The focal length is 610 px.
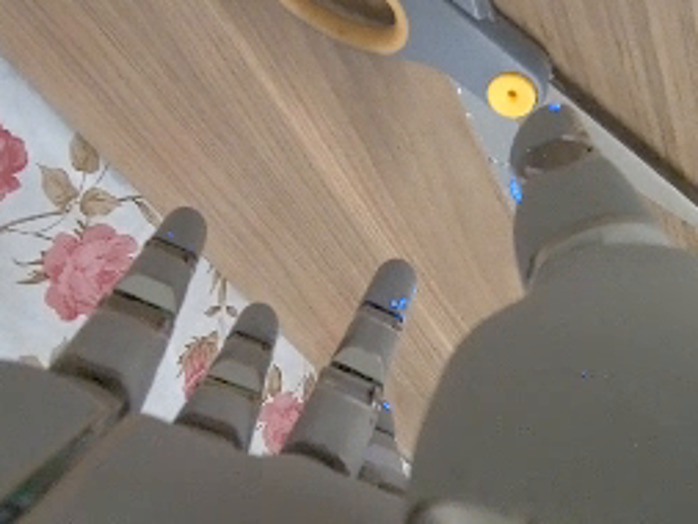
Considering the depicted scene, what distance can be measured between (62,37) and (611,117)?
26.1 cm

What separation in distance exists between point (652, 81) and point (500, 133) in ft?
0.19

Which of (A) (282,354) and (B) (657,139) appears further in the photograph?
(A) (282,354)

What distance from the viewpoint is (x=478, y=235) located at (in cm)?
30.1

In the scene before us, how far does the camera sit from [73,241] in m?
0.40

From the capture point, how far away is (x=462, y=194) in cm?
28.2

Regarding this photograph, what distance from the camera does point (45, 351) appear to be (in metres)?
0.39

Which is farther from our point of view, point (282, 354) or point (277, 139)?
point (282, 354)

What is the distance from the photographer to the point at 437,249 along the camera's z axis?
32.6cm

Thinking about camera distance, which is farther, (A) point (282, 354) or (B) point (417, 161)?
(A) point (282, 354)

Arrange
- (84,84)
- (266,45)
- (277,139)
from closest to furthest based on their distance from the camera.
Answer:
(266,45), (277,139), (84,84)

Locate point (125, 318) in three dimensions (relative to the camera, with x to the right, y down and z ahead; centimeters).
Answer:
(-4.4, 1.1, 12.2)

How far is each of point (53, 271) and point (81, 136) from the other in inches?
3.20

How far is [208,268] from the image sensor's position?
47.0 cm

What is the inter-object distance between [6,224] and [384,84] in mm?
254

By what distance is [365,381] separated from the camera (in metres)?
0.14

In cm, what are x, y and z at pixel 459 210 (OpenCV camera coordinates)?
(5.3, -2.1, 29.2)

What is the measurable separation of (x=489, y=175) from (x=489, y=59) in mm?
69

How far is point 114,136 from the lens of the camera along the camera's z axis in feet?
1.23

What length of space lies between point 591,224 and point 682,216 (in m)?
0.17

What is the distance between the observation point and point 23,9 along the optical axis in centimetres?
31.4

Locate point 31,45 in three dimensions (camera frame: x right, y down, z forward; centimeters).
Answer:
(-16.6, -10.4, 33.6)

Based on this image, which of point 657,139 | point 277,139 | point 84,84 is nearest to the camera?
point 657,139
